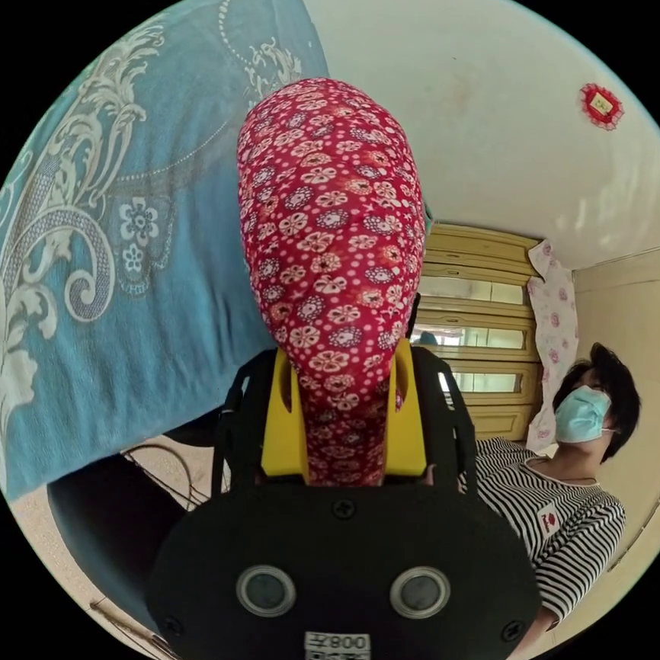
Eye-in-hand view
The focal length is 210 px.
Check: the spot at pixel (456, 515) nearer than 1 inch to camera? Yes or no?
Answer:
no
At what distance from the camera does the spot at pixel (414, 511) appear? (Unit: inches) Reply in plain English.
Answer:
The camera sees the spot at pixel (414, 511) at a depth of 1.6 inches.
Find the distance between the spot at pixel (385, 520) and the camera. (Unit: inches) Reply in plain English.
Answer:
From where the picture was taken, the spot at pixel (385, 520) is about 1.5 inches away.
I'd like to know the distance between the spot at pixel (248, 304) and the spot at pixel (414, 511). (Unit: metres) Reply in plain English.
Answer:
The vector from the spot at pixel (248, 304) to the spot at pixel (414, 511) has a length of 0.301 metres.
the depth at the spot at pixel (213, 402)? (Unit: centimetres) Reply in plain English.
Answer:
The spot at pixel (213, 402) appears at a camera distance of 25.1 centimetres.
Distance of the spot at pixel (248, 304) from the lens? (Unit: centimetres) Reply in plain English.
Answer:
From where the picture was taken, the spot at pixel (248, 304) is about 29.4 centimetres away.
